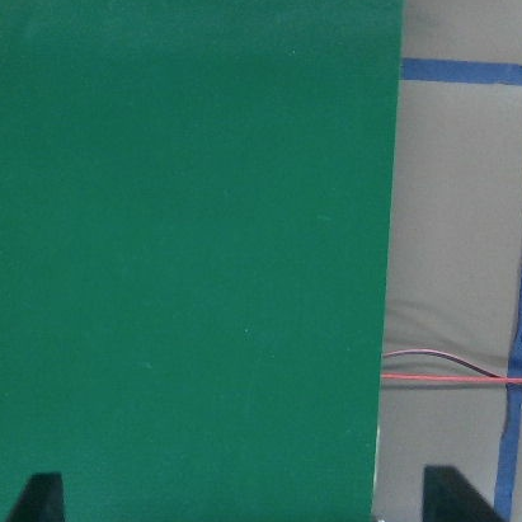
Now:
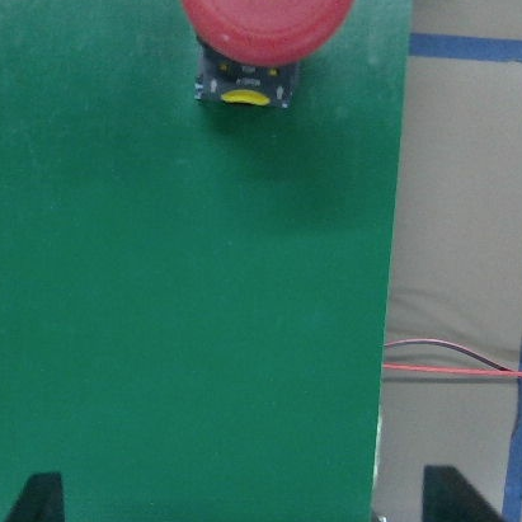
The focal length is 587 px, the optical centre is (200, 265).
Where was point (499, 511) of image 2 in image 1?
[493, 509]
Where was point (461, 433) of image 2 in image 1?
[454, 437]
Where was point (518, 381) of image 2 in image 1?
[507, 387]
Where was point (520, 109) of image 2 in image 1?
[505, 129]
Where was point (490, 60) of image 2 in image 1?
[477, 83]
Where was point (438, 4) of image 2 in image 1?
[427, 30]
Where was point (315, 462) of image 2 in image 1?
[318, 471]
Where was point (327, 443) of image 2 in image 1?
[329, 453]
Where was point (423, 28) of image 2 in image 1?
[413, 53]
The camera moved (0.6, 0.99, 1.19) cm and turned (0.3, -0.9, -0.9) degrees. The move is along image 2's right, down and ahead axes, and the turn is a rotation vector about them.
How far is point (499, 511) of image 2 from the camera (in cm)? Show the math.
In image 1: (493, 509)
Lens distortion: small
With the camera's turn undone = (493, 509) rotated by (-0.3, 0.9, 0.9) degrees = (501, 519)
Disparity in y = 519 - 511 = 8 px, too small to triangulate
Depth ≈ 29.0 cm
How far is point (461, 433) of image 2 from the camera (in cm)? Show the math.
In image 1: (454, 437)
Lens distortion: small
With the camera's turn undone = (454, 437) rotated by (-0.3, 0.9, 0.9) degrees = (463, 446)
Disparity in y = 446 - 433 = 13 px
Pixels from centre = 446 - 265 = 181 px
Depth = (focal length * move down - pixels from centre * move ahead) / disparity = (587 * 0.99 - 181 * 1.19) / 13 = (581.13 - 215.39) / 13 = 365.74 / 13 = 28.1 cm
